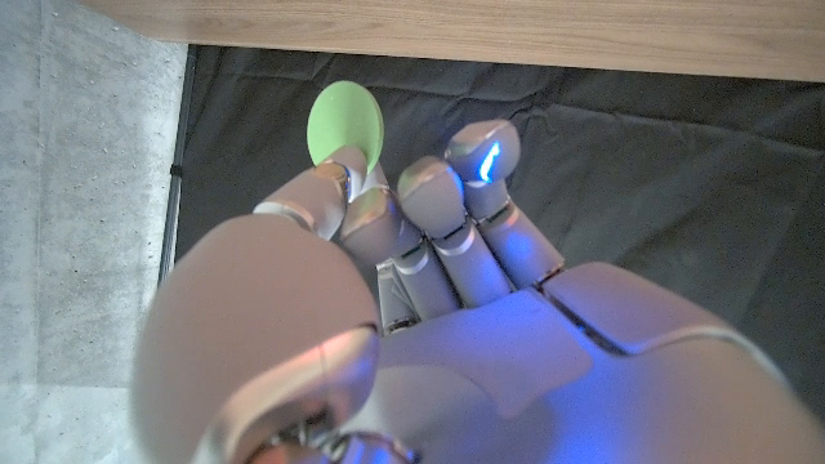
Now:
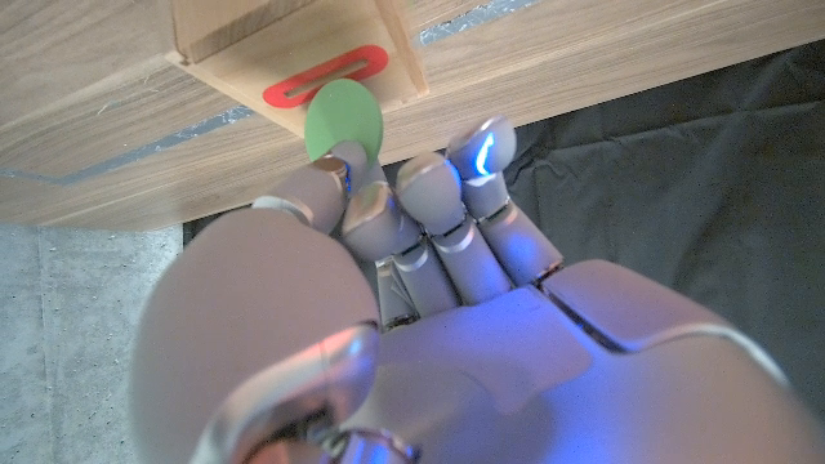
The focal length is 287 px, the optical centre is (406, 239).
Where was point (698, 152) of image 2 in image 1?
[687, 159]
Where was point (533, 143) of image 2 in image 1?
[537, 90]
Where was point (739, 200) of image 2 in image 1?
[700, 219]
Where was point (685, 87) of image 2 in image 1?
[709, 86]
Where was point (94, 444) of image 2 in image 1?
[77, 212]
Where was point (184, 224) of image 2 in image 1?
[190, 46]
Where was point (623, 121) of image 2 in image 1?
[634, 100]
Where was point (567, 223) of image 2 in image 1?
[539, 181]
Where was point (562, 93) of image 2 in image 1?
[580, 38]
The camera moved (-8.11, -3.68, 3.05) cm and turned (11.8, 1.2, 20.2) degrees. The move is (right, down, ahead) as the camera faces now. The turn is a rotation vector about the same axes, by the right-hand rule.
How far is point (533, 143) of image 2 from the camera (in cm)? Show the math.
Same point in image 1: (537, 90)
Lens distortion: small, but non-square pixels can throw off triangulation
Estimated depth ≈ 48.8 cm
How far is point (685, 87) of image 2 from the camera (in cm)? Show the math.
Same point in image 1: (709, 86)
Lens distortion: small, but non-square pixels can throw off triangulation
Estimated depth ≈ 44.4 cm
